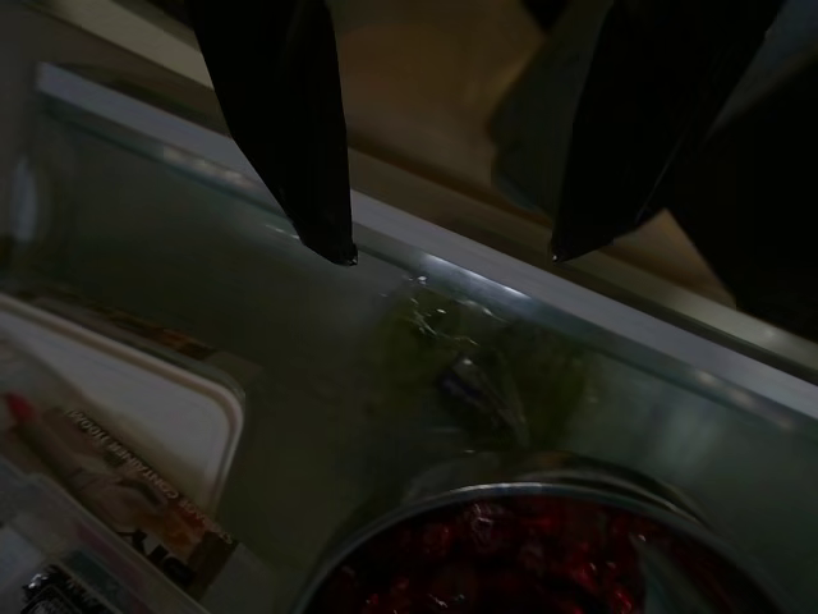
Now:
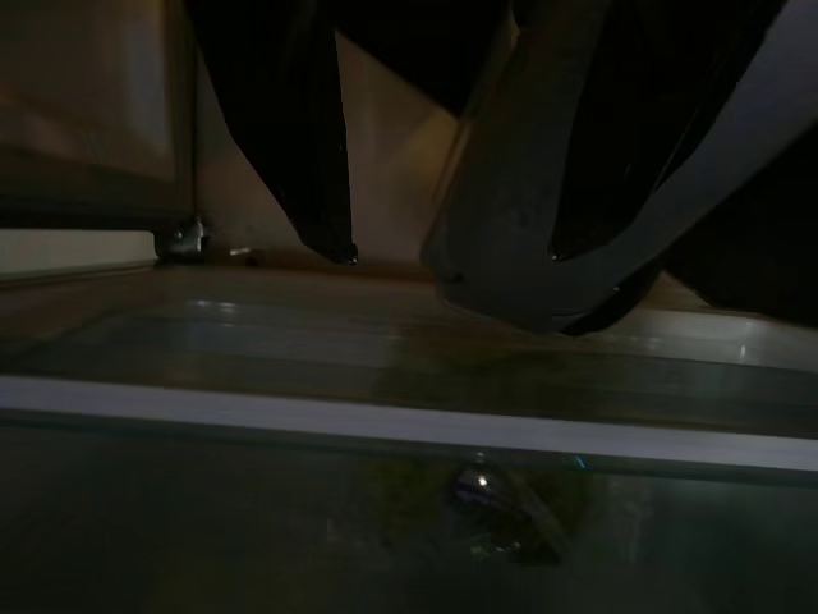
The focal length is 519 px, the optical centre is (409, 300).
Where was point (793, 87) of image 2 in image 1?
on the gripper
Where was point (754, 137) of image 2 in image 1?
on the gripper
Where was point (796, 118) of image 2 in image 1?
on the gripper
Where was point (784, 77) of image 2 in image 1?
on the gripper
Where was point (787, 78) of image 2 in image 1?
on the gripper
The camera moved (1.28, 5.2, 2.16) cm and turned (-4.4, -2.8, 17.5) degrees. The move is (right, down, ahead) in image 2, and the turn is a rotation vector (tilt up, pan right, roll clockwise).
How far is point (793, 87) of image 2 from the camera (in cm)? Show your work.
In image 1: it moves with the camera, so can't triangulate
Estimated depth ≈ 4.4 cm
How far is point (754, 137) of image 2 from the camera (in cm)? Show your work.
In image 1: it moves with the camera, so can't triangulate
Estimated depth ≈ 5.0 cm
